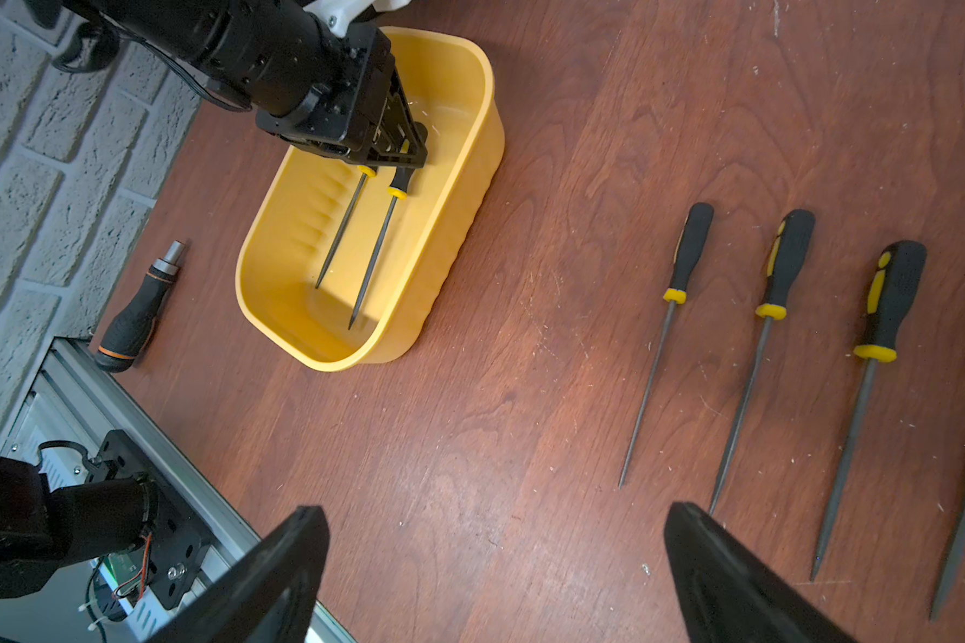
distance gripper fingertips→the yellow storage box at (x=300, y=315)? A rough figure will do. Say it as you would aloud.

Thirty centimetres.

